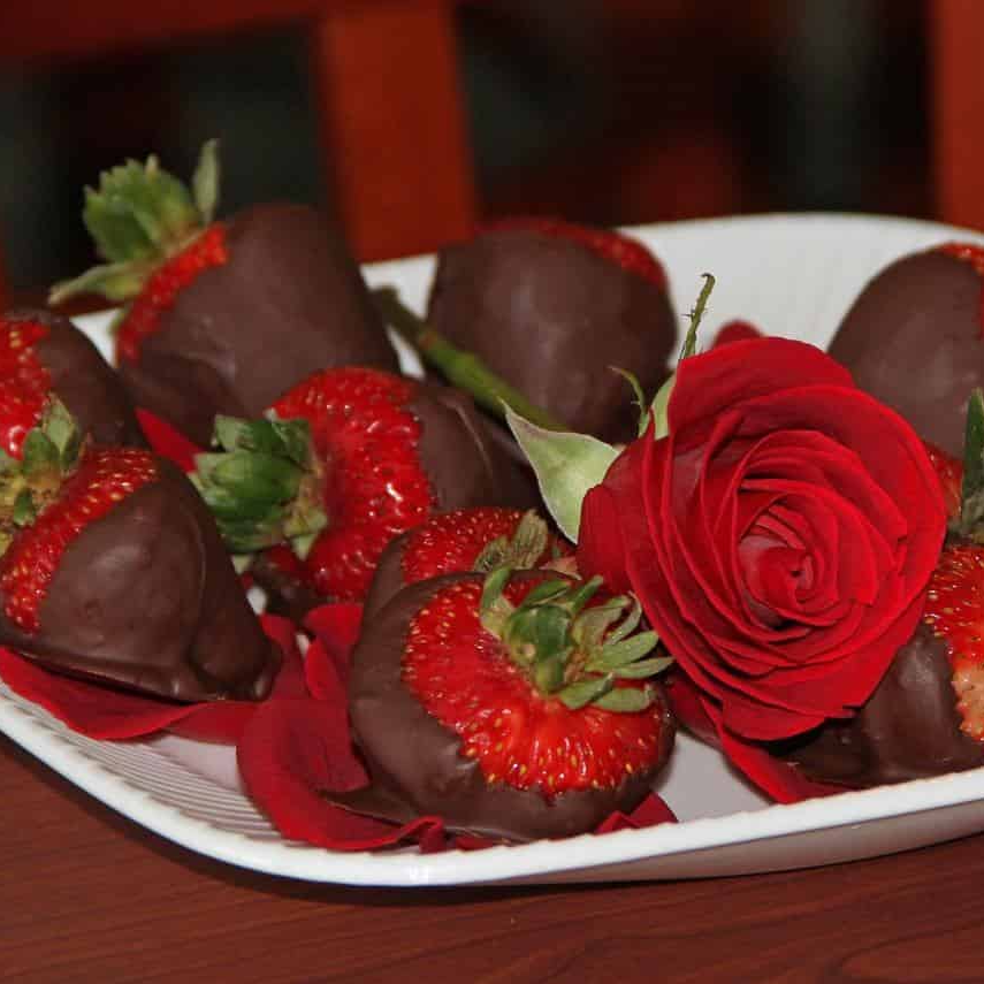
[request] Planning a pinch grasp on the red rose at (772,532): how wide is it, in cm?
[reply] 5.8cm
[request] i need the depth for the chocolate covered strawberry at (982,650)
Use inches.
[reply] 21.7in
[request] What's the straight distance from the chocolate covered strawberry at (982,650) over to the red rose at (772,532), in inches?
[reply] 1.5in
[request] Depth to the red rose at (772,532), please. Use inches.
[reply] 21.2in
